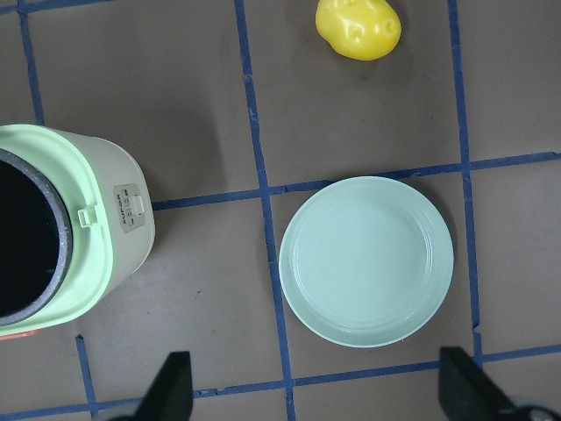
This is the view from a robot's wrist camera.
Measured sideways from the fingers, the position of the green plate at (366,258) is 9 cm right.
The approach depth from the fingertips to the green plate at (366,258) is about 32 cm.
